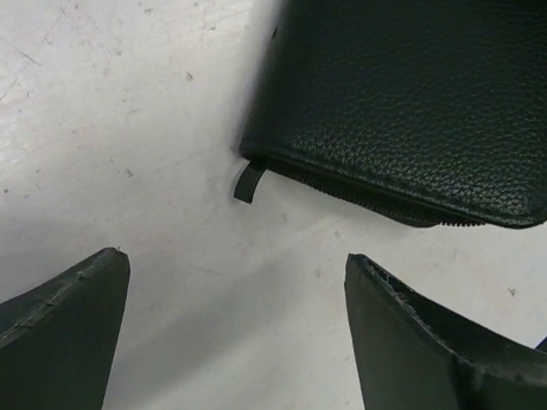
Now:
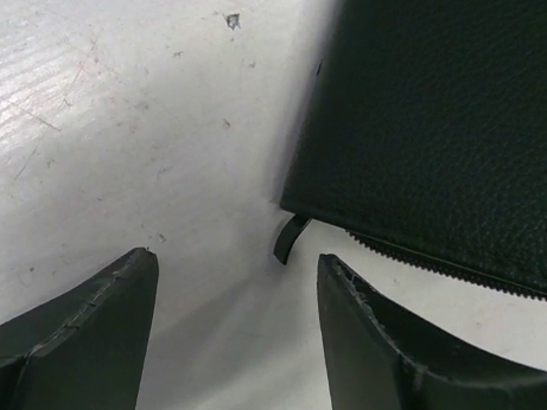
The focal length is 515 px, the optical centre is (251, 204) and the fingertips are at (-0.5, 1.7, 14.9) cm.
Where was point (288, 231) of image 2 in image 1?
[247, 177]
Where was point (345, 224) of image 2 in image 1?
[305, 162]
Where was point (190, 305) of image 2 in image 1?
[155, 240]
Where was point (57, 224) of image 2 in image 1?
[34, 151]
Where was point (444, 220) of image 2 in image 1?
[383, 159]
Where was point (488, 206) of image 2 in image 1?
[415, 148]
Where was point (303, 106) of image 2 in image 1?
[258, 66]
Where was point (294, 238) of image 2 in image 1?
[256, 182]
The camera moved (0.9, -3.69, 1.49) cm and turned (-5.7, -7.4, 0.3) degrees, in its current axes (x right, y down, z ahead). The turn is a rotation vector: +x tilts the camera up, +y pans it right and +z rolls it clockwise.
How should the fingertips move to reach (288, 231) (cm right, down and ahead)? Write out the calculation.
Match in image 1: (247, 177)
Lens distortion: small
Without the rotation = (247, 177) rotated by (5.7, 7.4, -0.3) degrees = (314, 125)
Disparity in y = 125 - 231 = -106 px
Pixels from centre = 125 - 204 = -79 px
Depth = (focal length · move down - pixels from centre · move ahead) / disparity = (515 · (-3.69) - (-79) · 1.49) / (-106) = (-1900.35 - (-117.71)) / (-106) = -1782.64 / (-106) = 16.8 cm
Right of the camera = (x - centre x) · depth / focal length = (288 - 251) · 16.8 / 515 = 1.2 cm
Down from the camera = (y - centre y) · depth / focal length = (231 - 204) · 16.8 / 515 = 0.9 cm
Offset = (right, down, depth) - fingertips = (1.2, 0.9, 16.8) - (-0.5, 1.7, 14.9) = (1.7, -0.8, 1.9) cm
Would the fingertips close on that exact spot? no
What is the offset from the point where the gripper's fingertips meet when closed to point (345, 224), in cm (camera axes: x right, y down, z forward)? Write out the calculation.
Match in image 1: (305, 162)
Lens distortion: small
Without the rotation = (305, 162) rotated by (5.7, 7.4, -0.3) degrees = (374, 108)
Disparity in y = 108 - 224 = -116 px
Pixels from centre = 108 - 204 = -96 px
Depth = (focal length · move down - pixels from centre · move ahead) / disparity = (515 · (-3.69) - (-96) · 1.49) / (-116) = (-1900.35 - (-143.04)) / (-116) = -1757.31 / (-116) = 15.1 cm
Right of the camera = (x - centre x) · depth / focal length = (345 - 251) · 15.1 / 515 = 2.8 cm
Down from the camera = (y - centre y) · depth / focal length = (224 - 204) · 15.1 / 515 = 0.6 cm
Offset = (right, down, depth) - fingertips = (2.8, 0.6, 15.1) - (-0.5, 1.7, 14.9) = (3.3, -1.1, 0.2) cm
Would the fingertips close on that exact spot? maybe
